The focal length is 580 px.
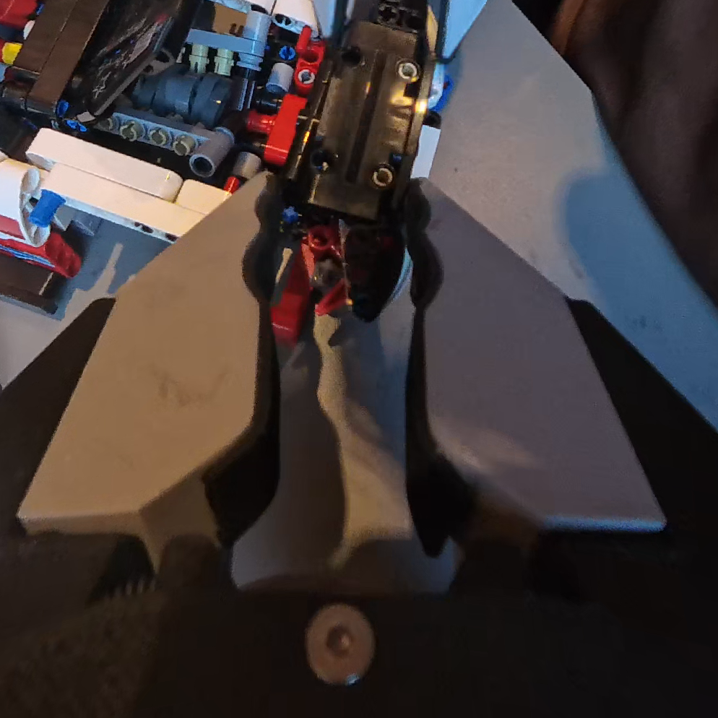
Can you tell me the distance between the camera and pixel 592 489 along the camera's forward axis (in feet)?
0.234

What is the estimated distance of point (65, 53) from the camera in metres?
0.136

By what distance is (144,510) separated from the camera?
68 millimetres

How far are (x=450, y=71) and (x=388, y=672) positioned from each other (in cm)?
19.6

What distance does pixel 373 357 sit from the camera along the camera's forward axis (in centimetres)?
18.4

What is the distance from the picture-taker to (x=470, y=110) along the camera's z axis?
0.196m

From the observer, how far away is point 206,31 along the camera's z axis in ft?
0.503

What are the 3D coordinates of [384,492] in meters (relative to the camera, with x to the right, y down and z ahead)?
(0.007, 0.036, 0.179)

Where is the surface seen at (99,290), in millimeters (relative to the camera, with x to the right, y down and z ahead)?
(-82, -23, 182)

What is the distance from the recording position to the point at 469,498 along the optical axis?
0.073 meters

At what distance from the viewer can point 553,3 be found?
0.976 ft

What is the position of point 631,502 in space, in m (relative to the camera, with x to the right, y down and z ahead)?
(0.030, 0.015, 0.070)

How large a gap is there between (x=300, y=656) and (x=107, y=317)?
57mm

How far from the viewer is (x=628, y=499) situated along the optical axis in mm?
70
